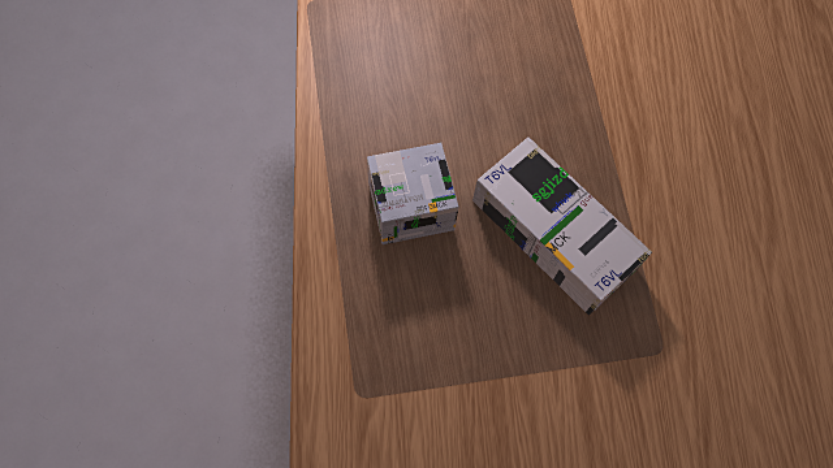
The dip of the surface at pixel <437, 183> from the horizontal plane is 0 degrees.
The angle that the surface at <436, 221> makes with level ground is 90 degrees.
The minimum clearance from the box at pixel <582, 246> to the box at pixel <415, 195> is 3.3 centimeters.
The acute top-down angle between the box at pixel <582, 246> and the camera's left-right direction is 48 degrees.
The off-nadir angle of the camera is 21 degrees.
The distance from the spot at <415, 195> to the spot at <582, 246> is 20.8 centimeters.
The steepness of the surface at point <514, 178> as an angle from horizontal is 0 degrees.
